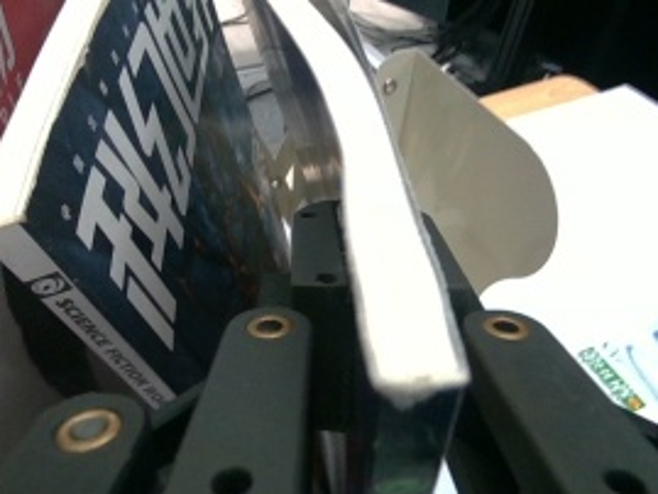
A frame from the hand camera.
Input: How far into the scene is the spot at pixel (627, 331), counting from the camera?
Output: Approx. 371 mm
Input: Tell me the distance from the camera to the spot at pixel (468, 204).
Output: Approx. 297 mm
Input: Estimate how far from the lens the dark blue science-fiction magazine near (135, 169) is.
Output: Approx. 113 mm
Input: What's the distance to the spot at pixel (243, 407) from the camera position?
Output: Approx. 60 mm
Input: How far away from the viewer does the spot at pixel (123, 167) sit?
Output: Approx. 106 mm
Input: distance between the spot at pixel (490, 150) and the dark blue science-fiction magazine near (135, 169)?
Output: Approx. 201 mm
